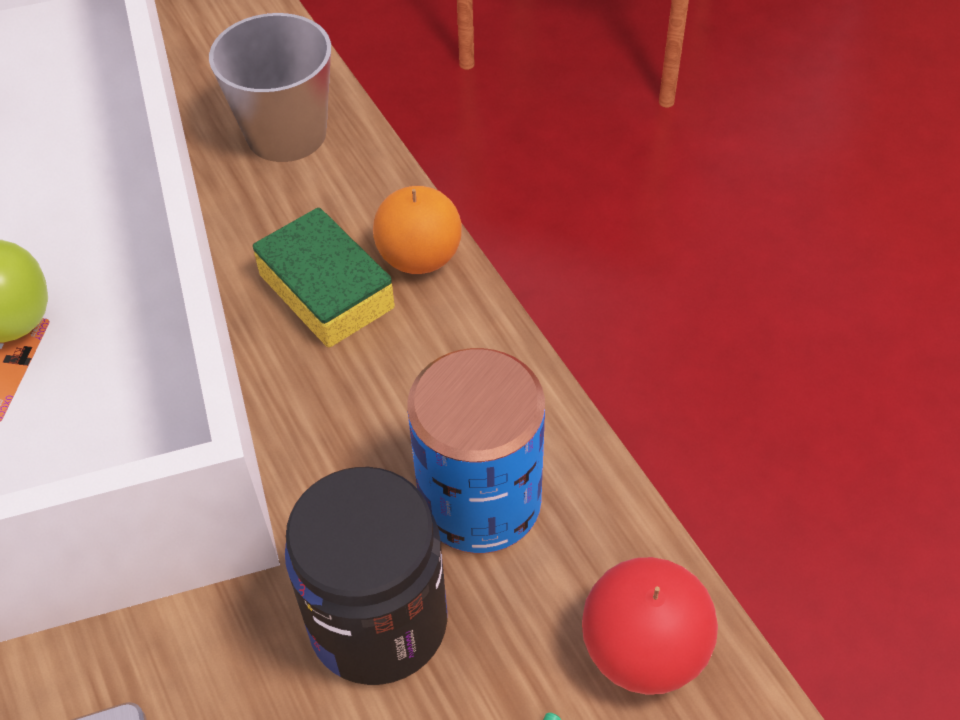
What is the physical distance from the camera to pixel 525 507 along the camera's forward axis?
0.682 meters

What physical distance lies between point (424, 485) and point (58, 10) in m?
0.604

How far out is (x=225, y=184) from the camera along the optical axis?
2.937 feet

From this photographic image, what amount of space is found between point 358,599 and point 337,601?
0.011 m

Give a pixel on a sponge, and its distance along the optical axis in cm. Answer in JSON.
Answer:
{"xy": [324, 276], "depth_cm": 79.6}

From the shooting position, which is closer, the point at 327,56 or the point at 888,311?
the point at 327,56

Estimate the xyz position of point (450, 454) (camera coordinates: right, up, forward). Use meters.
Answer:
(-0.015, -0.049, 0.623)

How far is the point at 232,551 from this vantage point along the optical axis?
26.68 inches

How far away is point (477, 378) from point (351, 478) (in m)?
0.090

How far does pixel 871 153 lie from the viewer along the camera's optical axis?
2084 millimetres

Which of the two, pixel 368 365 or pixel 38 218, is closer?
pixel 368 365

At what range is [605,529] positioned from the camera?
2.347 ft

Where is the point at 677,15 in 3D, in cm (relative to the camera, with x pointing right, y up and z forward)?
(33.0, 57.6, 200.5)

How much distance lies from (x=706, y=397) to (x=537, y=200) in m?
0.475

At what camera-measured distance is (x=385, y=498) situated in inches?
23.75

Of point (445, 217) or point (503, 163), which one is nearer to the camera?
point (445, 217)

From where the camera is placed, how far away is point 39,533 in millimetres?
609

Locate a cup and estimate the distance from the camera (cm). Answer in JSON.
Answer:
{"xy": [270, 65], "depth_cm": 91.4}

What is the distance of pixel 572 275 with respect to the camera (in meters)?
1.931
